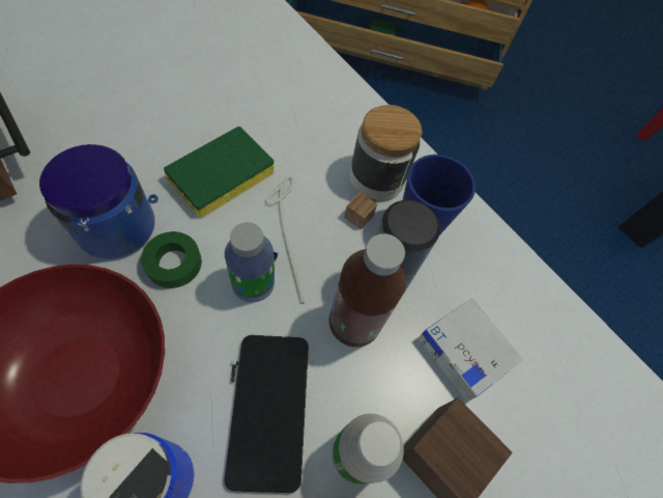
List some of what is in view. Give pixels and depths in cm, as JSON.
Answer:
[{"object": "sponge", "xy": [220, 170], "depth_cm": 53.7}, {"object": "block", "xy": [359, 211], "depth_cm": 52.7}, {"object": "jar", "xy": [97, 200], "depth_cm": 41.8}, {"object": "bottle", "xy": [368, 449], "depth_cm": 32.9}]

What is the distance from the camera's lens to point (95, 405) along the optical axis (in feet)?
1.386

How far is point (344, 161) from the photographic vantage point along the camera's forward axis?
593 millimetres

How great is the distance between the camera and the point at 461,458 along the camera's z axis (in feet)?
1.239

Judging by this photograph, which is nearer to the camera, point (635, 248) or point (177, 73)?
point (177, 73)

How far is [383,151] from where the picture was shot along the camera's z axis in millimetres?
489

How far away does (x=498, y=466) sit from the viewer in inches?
14.85

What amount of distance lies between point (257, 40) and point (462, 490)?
64.6 cm

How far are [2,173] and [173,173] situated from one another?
0.178 metres

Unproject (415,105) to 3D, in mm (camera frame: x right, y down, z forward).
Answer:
(314, -534, 1667)

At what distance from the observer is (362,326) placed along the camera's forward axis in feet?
1.363

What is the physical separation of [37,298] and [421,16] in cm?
147.1

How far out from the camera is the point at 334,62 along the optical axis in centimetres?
68.0

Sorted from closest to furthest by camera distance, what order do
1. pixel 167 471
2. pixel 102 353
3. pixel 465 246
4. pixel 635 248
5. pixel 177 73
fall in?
pixel 167 471
pixel 102 353
pixel 465 246
pixel 177 73
pixel 635 248

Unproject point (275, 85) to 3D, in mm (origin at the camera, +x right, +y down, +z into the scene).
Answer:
(-81, -235, 646)

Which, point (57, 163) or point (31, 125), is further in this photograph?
point (31, 125)

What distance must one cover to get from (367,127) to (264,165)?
136mm

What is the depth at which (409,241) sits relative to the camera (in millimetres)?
388
